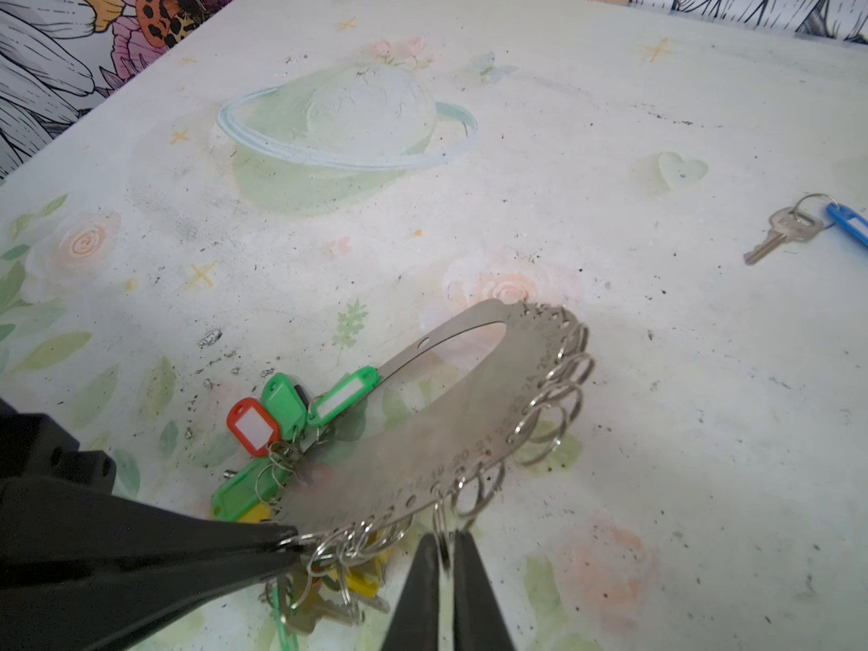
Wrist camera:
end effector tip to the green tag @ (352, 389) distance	13.8 centimeters
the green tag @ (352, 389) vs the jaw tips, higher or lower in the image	higher
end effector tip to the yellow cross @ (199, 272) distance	30.1 centimeters
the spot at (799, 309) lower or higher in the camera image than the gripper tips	higher
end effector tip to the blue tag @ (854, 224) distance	31.0 centimeters
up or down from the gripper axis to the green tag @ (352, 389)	down
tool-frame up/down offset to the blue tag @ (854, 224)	up by 4.8 centimeters
